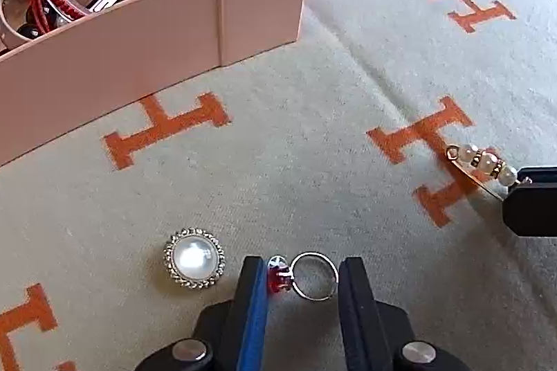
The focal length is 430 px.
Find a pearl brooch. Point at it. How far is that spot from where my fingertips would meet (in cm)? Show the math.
Where the fingertips would meet: at (294, 275), depth: about 13.1 cm
Pearl brooch: at (194, 258), depth: about 12.7 cm
Forward = object depth - fingertip depth = 12.7 - 13.1 = -0.4 cm
Right of the fingertips: about -3.1 cm
Down from the fingertips: about -0.6 cm
Total distance = sqrt(forward^2 + right^2 + down^2) = sqrt((-0.4)^2 + (-3.1)^2 + (-0.6)^2) = 3.2 cm
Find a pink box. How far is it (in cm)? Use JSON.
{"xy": [77, 89], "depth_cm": 13.4}
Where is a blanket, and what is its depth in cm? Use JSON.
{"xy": [21, 248], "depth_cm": 12.4}
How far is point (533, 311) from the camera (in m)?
0.131
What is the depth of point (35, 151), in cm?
14.2
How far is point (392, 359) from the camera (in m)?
0.078
